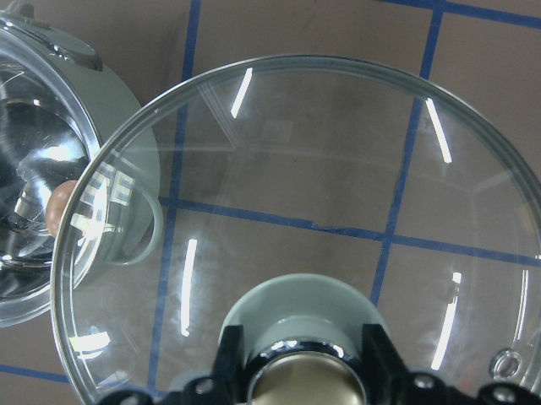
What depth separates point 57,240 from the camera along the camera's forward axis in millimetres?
160

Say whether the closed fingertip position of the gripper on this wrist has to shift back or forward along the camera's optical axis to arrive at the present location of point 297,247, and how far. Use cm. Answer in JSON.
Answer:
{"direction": "forward", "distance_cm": 23.7}

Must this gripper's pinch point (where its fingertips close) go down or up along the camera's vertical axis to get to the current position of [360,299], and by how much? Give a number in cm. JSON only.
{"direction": "up", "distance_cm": 2.2}

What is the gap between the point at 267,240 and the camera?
1.243 feet

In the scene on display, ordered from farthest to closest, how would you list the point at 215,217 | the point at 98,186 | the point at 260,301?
the point at 215,217
the point at 98,186
the point at 260,301

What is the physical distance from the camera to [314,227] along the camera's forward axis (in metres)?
0.42

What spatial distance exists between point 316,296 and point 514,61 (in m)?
0.37

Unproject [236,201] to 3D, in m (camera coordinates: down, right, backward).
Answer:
(0.001, -0.036, -0.358)

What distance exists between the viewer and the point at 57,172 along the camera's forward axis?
1.238ft

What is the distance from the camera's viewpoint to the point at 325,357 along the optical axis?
12.6 centimetres

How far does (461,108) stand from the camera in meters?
0.14

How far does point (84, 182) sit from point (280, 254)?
0.795ft

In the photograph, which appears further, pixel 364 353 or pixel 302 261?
pixel 302 261

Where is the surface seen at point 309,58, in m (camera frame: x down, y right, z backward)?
(-0.051, 0.012, -0.141)

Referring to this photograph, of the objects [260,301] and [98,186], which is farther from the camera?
[98,186]

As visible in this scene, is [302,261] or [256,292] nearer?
[256,292]

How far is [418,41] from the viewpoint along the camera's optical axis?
1.258 ft

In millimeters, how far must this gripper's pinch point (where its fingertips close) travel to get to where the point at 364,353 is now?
26

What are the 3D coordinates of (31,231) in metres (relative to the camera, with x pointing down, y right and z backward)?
(0.032, -0.244, -0.389)

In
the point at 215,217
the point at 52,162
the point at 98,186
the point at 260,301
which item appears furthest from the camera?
the point at 52,162

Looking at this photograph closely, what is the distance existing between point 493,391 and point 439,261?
27.8 cm

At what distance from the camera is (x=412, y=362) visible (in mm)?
292

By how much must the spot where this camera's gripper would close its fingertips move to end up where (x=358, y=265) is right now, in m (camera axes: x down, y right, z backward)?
(0.010, 0.078, -0.260)

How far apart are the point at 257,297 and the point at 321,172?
250mm

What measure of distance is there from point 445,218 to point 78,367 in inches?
12.46

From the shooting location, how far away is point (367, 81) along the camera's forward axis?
139 millimetres

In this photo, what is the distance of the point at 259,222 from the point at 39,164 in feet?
0.72
